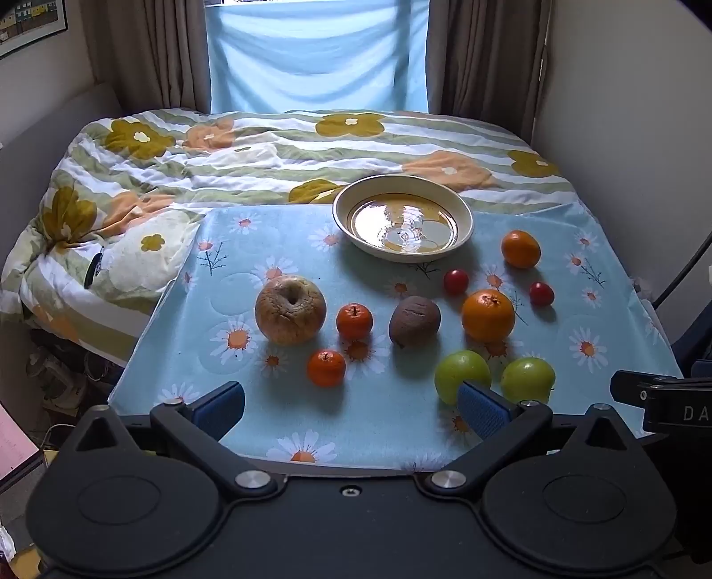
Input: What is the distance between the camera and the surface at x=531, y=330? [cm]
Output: approx. 35.5 centimetres
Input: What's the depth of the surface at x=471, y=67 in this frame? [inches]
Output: approx. 45.8 inches
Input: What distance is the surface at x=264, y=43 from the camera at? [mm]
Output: approx. 1206 millimetres
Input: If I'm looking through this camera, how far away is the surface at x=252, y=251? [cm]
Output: approx. 44.5 centimetres
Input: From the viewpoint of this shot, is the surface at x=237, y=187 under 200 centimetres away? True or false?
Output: true
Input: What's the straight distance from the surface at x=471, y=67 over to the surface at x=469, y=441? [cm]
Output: approx. 159.1 centimetres
